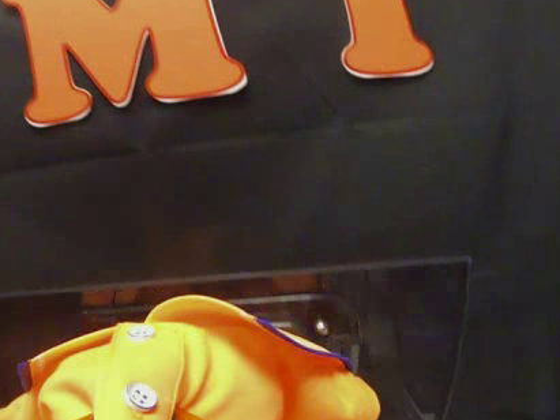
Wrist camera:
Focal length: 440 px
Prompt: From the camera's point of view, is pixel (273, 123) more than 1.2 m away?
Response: No

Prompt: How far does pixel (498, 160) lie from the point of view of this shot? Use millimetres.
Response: 699 mm.

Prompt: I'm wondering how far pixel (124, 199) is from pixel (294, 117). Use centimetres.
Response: Approximately 29.9 cm.

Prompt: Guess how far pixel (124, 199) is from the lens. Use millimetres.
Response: That's 648 mm.

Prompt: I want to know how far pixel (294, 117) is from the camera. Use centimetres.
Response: Its depth is about 64.9 cm.

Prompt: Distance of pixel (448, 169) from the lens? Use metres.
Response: Estimated at 0.691 m.

